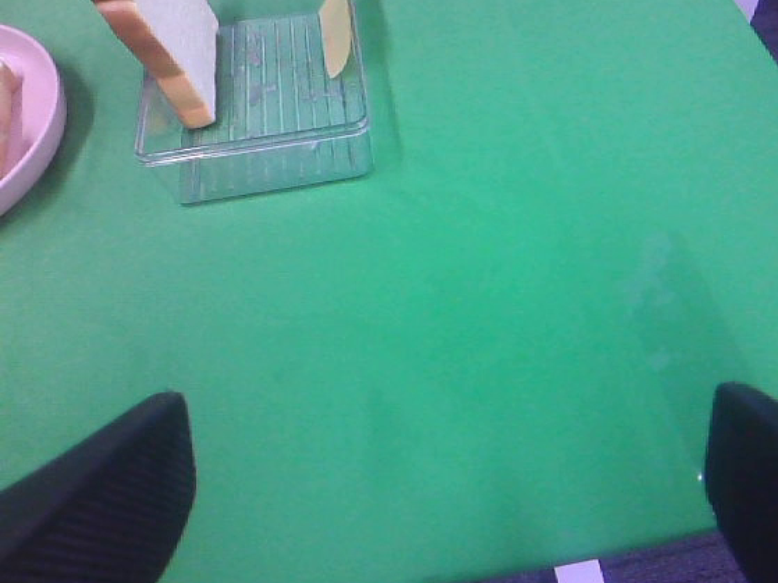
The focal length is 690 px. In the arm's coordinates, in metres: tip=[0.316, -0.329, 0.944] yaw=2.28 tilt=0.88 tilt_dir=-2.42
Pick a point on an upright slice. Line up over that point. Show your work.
Upright slice: pixel (155, 18)
Spot straight below the gripper: (442, 565)
Gap right in the picture ≈ -0.163 m
Gap up in the picture ≈ 0.286 m
Picture right, in the arm's axes = (cos(yaw), sin(yaw)) = (cos(2.28), sin(2.28)) = (-0.651, 0.759)
Picture up, in the arm's axes = (-sin(yaw), cos(yaw)) = (-0.759, -0.651)
Move = gap right · picture right + gap up · picture up = -0.163 · (-0.651, 0.759) + 0.286 · (-0.759, -0.651) = (-0.111, -0.310) m
Target = tip + move = (0.316, -0.329) + (-0.111, -0.310) = (0.205, -0.639) m
Length of the move = √((-0.111)² + (-0.310)²) = 0.329 m
Lined up to begin with (within 0.02 m)? 0.329 ≥ 0.02, so no
